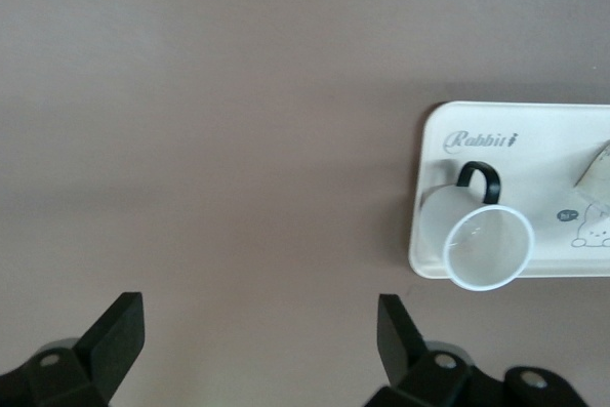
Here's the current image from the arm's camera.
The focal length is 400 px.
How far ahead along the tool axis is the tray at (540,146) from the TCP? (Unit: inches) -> 12.2 inches more.
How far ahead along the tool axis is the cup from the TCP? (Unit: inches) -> 12.1 inches more.
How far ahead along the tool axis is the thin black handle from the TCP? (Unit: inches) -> 9.4 inches more.
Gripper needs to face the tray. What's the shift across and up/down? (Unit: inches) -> 12.3 inches right and 2.3 inches up in the end effector's frame.
